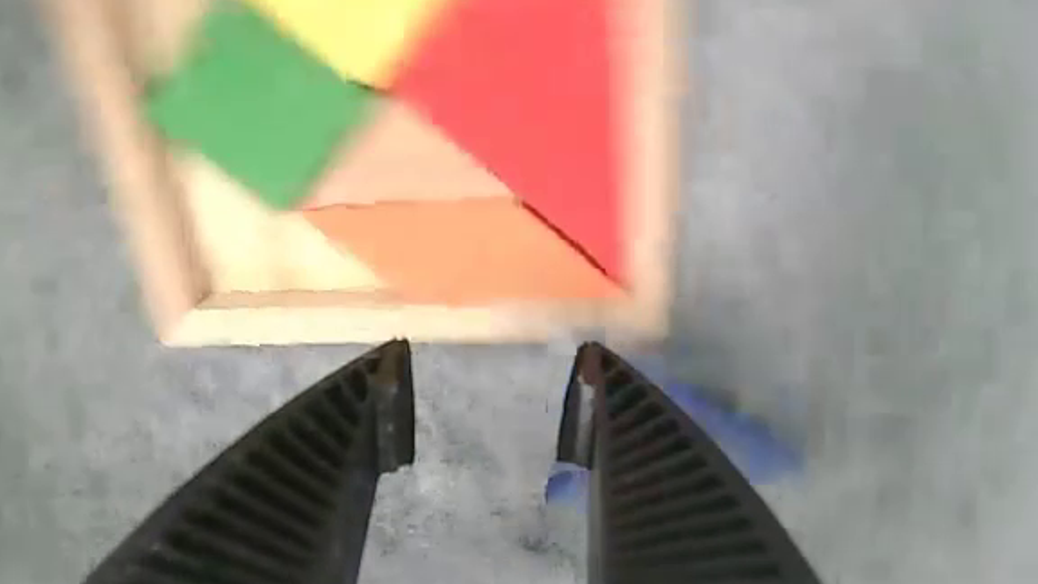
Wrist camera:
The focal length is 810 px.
Input: Do you know how wide the green square located at (251, 100) is?
(A) 3.5 centimeters (B) 5.3 centimeters
Output: A
Input: From where this photo was taken, how far away is the green square located at (251, 100)?
(A) 16.9 centimeters (B) 26.7 centimeters
Output: A
